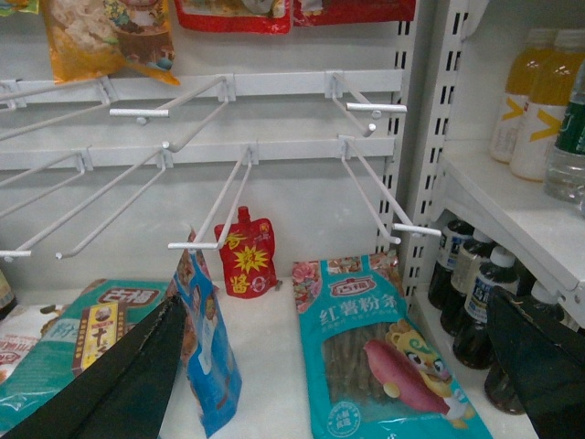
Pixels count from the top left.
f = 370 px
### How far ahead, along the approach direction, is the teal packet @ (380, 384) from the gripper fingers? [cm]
21.9 centimeters

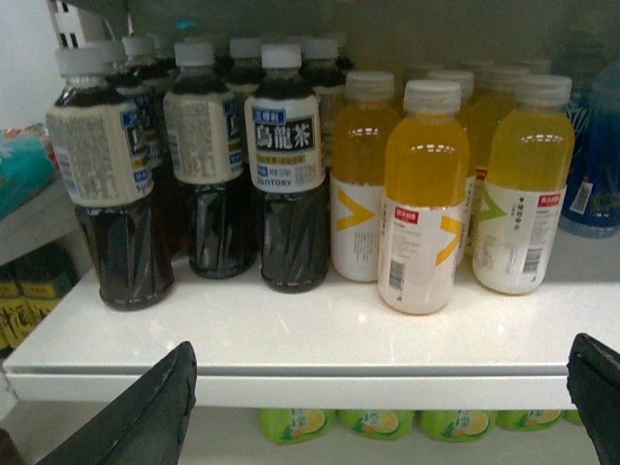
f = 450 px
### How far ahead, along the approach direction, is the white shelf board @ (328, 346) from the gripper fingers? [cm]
19.7 centimeters

